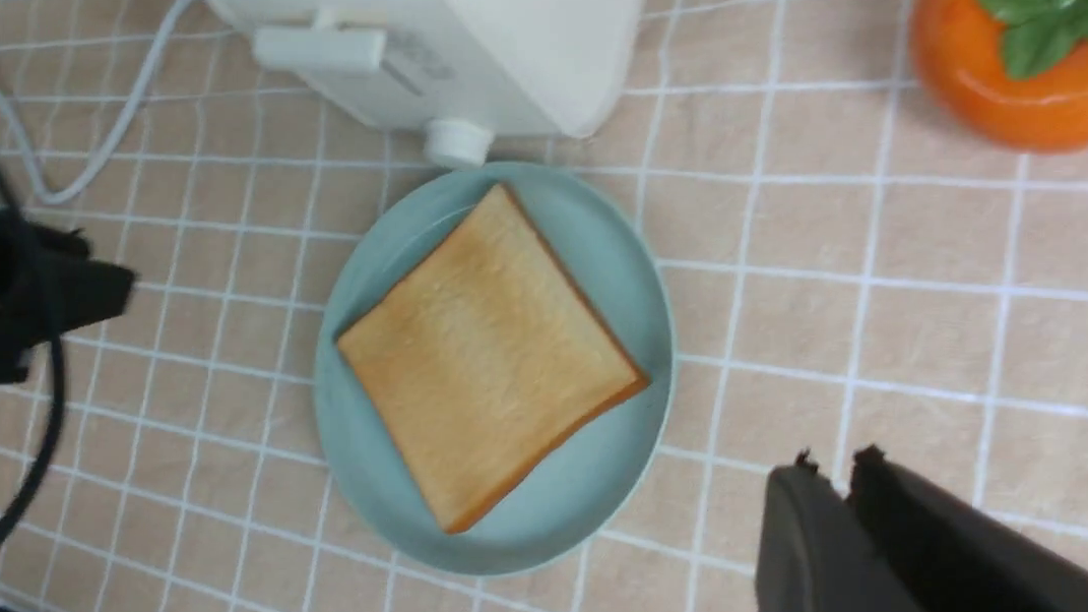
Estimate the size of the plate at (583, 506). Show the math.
Physical size: about 19.2 cm
Edge pixels: (448, 571), (540, 166)
Size in pixels = sqrt((540 - 448)^2 + (571 - 166)^2) = 415 px
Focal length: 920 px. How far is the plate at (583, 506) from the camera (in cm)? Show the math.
Depth = focal length * physical size / size in pixels = 920 * 19.2 / 415 = 42.6 cm
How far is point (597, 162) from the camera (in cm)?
42.9
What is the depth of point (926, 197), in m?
0.36
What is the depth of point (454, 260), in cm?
44.1
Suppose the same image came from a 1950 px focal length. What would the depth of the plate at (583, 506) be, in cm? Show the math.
Depth = focal length * physical size / size in pixels = 1950 * 19.2 / 415 = 90.2 cm
